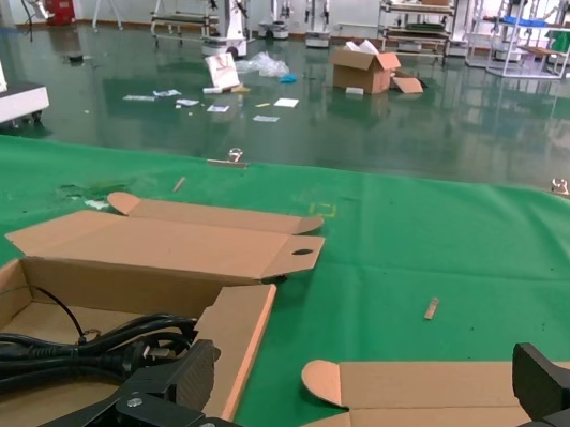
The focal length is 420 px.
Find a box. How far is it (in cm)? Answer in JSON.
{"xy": [365, 71], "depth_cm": 405.9}
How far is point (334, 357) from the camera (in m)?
0.380
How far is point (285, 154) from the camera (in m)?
2.757
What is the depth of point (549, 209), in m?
0.661
